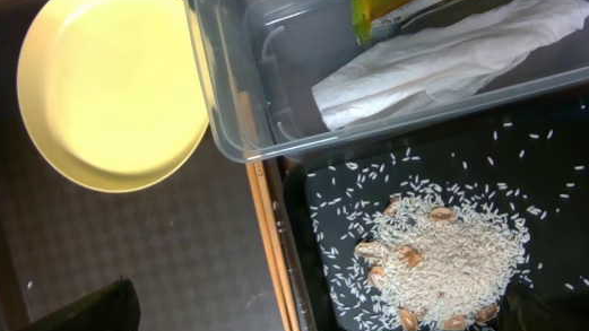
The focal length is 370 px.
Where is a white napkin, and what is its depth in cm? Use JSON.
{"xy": [424, 69], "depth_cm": 26.7}
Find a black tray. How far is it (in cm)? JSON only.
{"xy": [582, 244], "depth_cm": 28.4}
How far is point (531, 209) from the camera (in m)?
0.29
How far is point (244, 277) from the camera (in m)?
0.33
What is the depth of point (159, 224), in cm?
33.5
